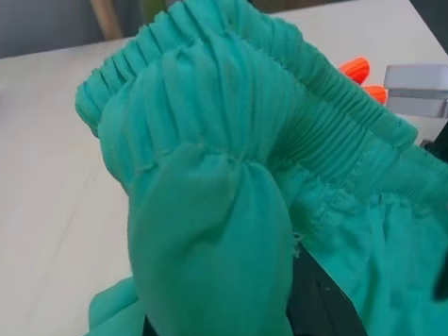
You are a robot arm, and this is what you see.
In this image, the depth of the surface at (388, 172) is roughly 14 cm.
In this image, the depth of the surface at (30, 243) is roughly 33 cm.
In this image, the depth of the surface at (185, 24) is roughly 8 cm.
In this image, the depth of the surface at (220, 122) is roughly 7 cm.
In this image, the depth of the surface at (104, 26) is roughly 69 cm.
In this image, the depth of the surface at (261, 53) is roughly 8 cm.
